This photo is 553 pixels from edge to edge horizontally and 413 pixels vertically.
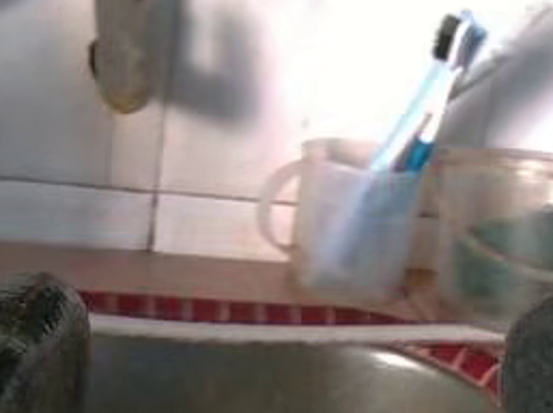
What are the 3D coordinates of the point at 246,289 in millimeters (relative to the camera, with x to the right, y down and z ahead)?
(-17, 46, 482)

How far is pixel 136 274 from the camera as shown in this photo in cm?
48.0

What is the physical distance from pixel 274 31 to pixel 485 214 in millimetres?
155

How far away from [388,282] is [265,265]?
0.261ft

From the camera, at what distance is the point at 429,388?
0.448 m

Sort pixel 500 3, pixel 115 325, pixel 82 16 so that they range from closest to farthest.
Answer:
pixel 115 325 → pixel 82 16 → pixel 500 3

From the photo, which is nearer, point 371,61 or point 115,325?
point 115,325

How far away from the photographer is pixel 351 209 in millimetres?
461

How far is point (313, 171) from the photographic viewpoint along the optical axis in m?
0.467

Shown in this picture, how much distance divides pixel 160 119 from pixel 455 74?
0.167 meters

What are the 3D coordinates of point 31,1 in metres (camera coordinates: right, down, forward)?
(-0.130, -0.108, 0.457)

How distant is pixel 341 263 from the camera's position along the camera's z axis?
1.542 ft

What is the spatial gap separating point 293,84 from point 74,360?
0.415m

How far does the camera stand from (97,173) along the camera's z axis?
19.52 inches

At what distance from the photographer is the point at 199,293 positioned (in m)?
0.468

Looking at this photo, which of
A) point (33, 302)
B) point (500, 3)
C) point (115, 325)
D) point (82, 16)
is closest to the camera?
point (33, 302)

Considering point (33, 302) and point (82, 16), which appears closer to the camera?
point (33, 302)

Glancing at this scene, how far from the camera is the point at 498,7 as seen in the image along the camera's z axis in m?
0.508

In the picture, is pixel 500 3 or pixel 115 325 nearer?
pixel 115 325

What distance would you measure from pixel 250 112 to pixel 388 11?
96 mm

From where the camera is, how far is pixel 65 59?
0.471 m

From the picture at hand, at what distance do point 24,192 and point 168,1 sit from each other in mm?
135

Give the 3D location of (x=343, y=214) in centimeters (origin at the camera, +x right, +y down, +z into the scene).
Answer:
(3.5, 0.4, 46.2)
